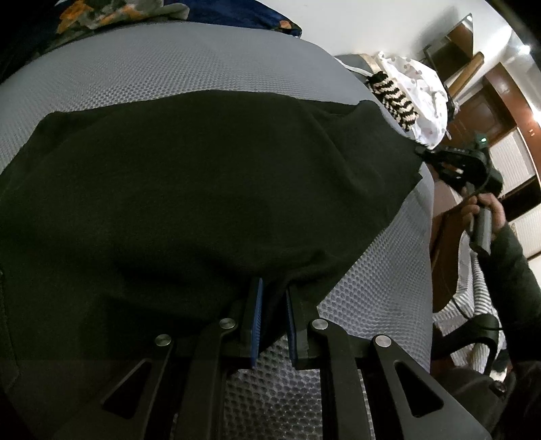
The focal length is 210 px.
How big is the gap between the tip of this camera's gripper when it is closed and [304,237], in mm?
41

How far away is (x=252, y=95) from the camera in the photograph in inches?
7.55

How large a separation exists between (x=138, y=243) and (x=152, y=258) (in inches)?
0.48

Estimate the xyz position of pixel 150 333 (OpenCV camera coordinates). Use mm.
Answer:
(-66, 58, 87)

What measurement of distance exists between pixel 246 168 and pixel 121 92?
0.160 metres

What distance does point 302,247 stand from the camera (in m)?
0.145

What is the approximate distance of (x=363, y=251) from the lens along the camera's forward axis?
17.4 cm

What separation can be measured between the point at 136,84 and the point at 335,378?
0.268 metres

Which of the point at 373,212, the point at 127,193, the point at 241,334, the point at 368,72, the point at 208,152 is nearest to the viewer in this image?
the point at 241,334

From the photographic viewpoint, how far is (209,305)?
0.106 meters

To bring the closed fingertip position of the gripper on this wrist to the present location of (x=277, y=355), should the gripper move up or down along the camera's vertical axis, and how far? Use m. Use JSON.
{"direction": "down", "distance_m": 0.044}

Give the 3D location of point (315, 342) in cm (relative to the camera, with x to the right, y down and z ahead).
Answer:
(1.6, 4.3, 6.7)

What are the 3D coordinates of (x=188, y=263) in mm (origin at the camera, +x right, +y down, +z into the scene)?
(-47, 21, 109)

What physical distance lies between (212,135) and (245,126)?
0.034m

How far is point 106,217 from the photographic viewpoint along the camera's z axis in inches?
3.84

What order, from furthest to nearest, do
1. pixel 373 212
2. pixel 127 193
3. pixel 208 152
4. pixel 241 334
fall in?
pixel 373 212 → pixel 208 152 → pixel 127 193 → pixel 241 334

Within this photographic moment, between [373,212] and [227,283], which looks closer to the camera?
[227,283]

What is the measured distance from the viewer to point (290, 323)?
0.079 meters

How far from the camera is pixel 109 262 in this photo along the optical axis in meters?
0.091

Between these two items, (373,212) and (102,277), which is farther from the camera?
(373,212)

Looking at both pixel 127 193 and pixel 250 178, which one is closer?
pixel 127 193

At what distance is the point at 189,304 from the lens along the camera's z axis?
10.2cm

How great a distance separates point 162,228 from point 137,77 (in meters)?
0.191

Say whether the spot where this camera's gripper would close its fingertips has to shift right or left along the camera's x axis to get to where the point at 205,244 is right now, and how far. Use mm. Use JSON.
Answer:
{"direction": "left", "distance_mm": 38}

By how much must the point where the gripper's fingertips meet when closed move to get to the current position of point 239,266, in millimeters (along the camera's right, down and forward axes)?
(-19, -11, -11)

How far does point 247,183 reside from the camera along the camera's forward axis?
150mm

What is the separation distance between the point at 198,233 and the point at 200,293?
1.39 inches
